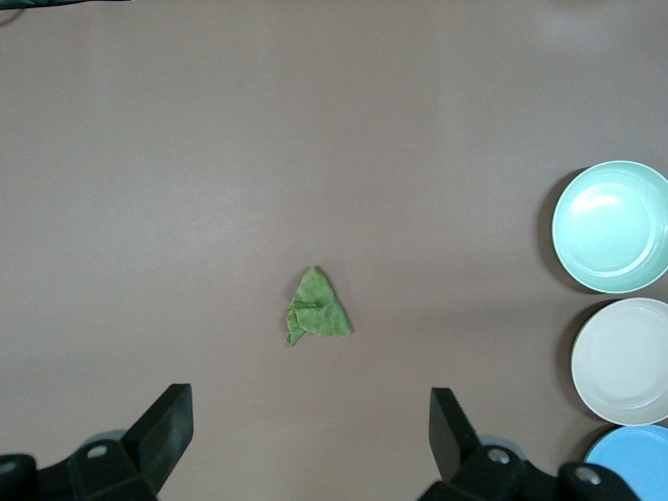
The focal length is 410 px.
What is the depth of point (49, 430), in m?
0.62
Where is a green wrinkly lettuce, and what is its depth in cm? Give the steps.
Position in the image: (315, 307)
Edge pixels: (308, 270), (319, 335)
Apparent size = √((319 - 308)² + (335 - 270)²) = 66 px
True size ≈ 10.0 cm
Depth = focal length × true size / apparent size = 410 × 10.0 / 66 = 62.1 cm
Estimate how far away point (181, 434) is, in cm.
14.1
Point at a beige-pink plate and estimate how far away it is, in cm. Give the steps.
Position in the image: (625, 361)
Edge pixels: (618, 301), (618, 423)
Apparent size = 423 - 301 = 122 px
True size ≈ 19.0 cm
Depth = focal length × true size / apparent size = 410 × 19.0 / 122 = 63.9 cm
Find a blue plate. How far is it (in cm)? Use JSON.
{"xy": [631, 459], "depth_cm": 63.3}
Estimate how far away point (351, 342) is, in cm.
62.5
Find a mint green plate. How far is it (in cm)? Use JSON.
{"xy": [613, 225], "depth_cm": 61.3}
